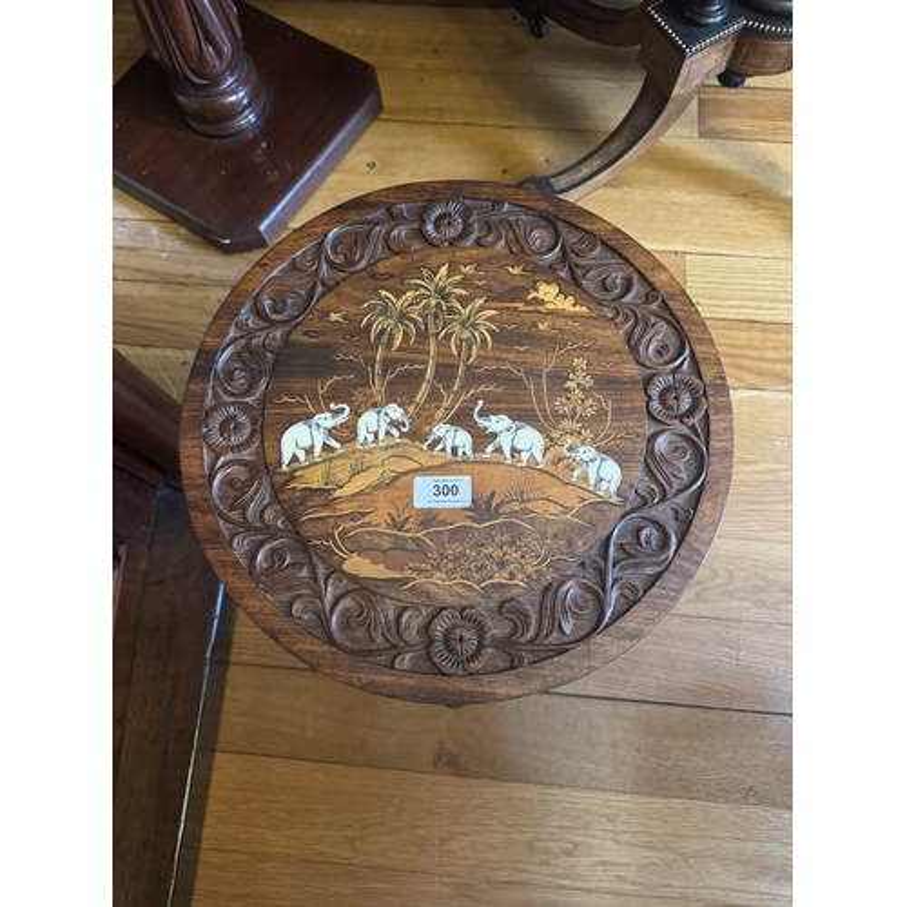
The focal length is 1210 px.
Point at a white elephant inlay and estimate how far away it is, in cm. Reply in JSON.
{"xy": [312, 434], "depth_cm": 94.9}
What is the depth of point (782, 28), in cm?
111.2
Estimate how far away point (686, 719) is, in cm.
118.1
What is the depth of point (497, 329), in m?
0.973
